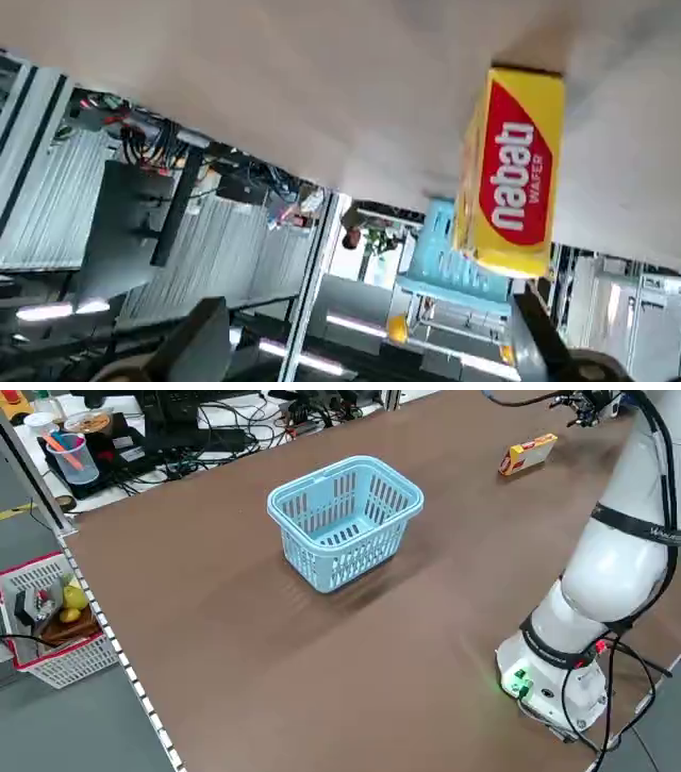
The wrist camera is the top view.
### From the tips of the fingers, how far is it to the yellow box located at column 509, row 170? I need it in centimetres.
8.9

